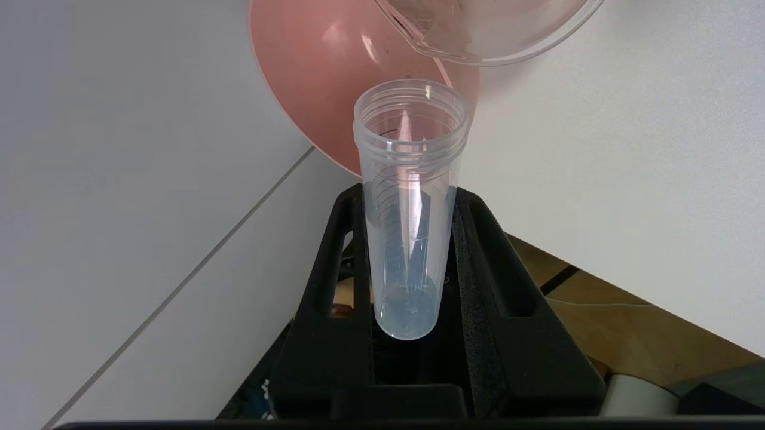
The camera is 0.212 m above the table.
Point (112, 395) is 0.330 m above the table.
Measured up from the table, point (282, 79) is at 0.072 m.
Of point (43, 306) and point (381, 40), point (381, 40) is lower.
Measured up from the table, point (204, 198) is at 0.148 m.
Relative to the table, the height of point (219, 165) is 0.119 m.
